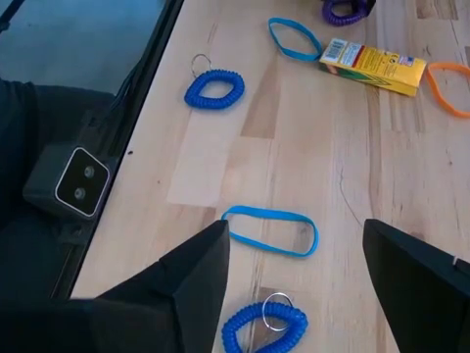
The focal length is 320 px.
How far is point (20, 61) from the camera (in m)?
1.527
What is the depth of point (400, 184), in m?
0.260
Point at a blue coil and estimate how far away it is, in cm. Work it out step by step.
Location: (200, 102)
Endpoints: (188, 89), (244, 89)
Apparent span = 244 - 188 = 56 px
Physical span ≈ 5.4 cm
Distance from the camera = focal length × physical span / apparent span = 320 × 5.4 / 56 = 30.9 cm
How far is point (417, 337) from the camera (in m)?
0.075
